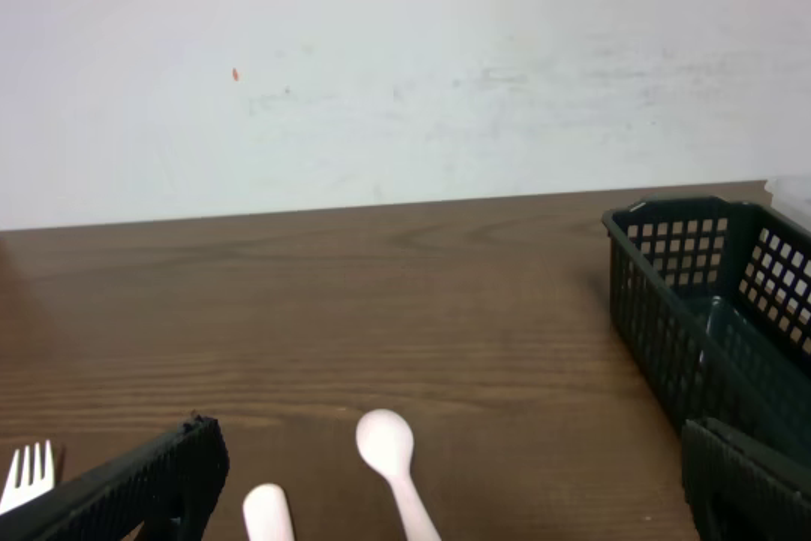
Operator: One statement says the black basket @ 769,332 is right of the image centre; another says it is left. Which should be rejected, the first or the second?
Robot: the second
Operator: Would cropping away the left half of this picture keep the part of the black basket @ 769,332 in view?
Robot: yes
